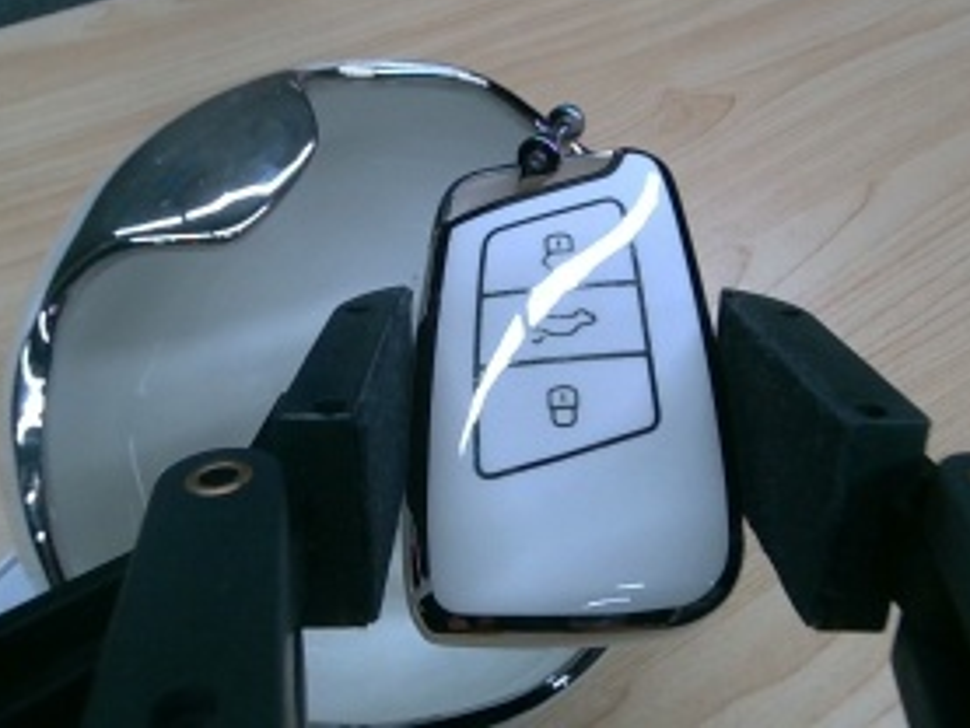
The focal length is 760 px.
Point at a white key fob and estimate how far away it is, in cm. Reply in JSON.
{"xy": [576, 540], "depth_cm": 8.7}
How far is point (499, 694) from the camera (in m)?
0.127
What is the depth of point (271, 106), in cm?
13.1
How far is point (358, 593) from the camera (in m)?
0.078
